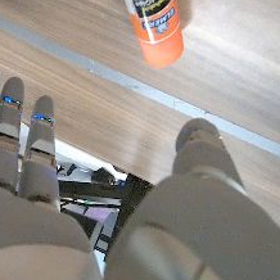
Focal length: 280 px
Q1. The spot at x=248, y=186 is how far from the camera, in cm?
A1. 42 cm, roughly.

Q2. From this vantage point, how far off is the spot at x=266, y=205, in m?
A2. 0.45 m.

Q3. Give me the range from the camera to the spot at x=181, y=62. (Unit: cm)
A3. Somewhere near 24 cm.

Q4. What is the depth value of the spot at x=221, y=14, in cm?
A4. Depth: 19 cm.

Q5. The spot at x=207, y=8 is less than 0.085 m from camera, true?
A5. no

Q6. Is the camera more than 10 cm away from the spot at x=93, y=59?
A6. yes

